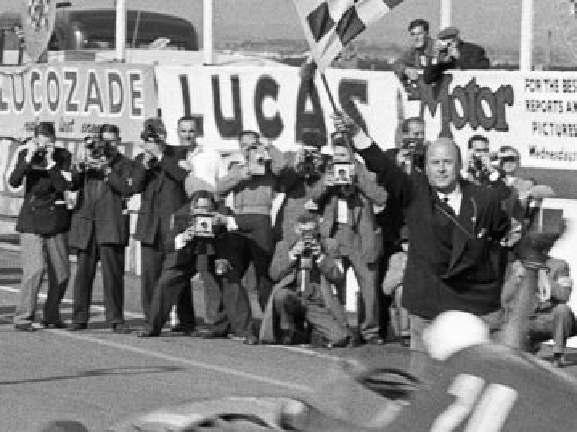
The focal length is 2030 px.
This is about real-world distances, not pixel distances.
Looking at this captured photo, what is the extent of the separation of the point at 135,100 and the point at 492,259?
15862 mm

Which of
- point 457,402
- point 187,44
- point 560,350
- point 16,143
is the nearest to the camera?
point 457,402

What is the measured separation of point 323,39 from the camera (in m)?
15.4

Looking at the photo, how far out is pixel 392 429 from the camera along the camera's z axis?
6841 mm

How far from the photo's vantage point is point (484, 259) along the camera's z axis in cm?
1088

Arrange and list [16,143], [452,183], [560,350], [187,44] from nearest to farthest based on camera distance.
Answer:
[452,183] → [560,350] → [16,143] → [187,44]

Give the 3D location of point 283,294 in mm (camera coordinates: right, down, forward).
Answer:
(-43, 704, 18156)

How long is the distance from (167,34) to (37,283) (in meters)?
22.4

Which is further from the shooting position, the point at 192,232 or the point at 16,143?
the point at 16,143

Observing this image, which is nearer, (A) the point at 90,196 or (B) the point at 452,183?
(B) the point at 452,183

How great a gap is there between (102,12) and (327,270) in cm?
2208

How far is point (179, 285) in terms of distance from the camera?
18693mm

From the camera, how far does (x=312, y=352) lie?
17699 mm

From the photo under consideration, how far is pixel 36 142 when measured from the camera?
19110 millimetres

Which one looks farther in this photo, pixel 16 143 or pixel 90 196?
pixel 16 143

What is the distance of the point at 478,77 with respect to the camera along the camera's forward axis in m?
19.5

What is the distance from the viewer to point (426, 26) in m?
20.1

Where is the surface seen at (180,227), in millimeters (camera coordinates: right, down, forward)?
(-987, 103, 18577)

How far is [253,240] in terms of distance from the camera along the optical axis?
19.0 m

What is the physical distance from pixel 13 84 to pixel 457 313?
2373 cm

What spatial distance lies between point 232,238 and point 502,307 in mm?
7769

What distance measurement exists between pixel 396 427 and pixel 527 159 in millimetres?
12419

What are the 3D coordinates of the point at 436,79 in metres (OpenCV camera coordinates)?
(1.45, -1.34, 19.87)
